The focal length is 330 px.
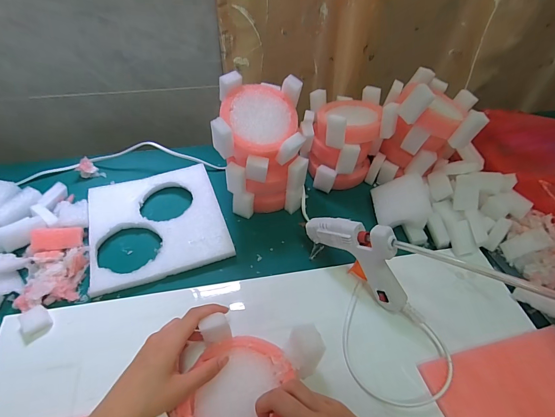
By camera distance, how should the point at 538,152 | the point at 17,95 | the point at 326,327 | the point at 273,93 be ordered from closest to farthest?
the point at 326,327, the point at 273,93, the point at 538,152, the point at 17,95

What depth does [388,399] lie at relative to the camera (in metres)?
0.329

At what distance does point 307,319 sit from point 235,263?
120mm

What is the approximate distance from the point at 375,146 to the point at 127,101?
0.489 meters

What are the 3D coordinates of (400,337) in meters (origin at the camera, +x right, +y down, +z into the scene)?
(0.139, 0.146, 0.372)

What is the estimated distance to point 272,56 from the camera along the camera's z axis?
2.067 ft

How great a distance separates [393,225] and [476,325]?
6.15 inches

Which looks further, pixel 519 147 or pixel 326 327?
pixel 519 147

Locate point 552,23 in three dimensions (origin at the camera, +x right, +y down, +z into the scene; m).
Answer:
(0.582, -0.391, 0.694)

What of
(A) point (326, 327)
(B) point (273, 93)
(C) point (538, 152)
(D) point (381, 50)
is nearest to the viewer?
(A) point (326, 327)

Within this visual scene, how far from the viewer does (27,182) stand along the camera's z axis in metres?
0.493

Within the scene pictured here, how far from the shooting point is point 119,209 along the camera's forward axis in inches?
18.40

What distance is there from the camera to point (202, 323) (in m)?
0.316

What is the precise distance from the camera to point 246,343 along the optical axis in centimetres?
33.4

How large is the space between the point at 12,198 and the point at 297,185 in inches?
15.42

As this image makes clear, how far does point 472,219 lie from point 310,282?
234 mm

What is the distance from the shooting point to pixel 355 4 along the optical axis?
524 mm

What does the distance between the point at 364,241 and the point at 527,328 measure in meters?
0.221

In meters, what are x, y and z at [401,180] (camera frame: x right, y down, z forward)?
(0.183, -0.041, 0.483)

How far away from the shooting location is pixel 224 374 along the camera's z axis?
31.6 centimetres

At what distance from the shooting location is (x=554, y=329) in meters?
0.370

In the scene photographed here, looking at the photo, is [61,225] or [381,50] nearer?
[61,225]

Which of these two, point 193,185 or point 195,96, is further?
point 195,96
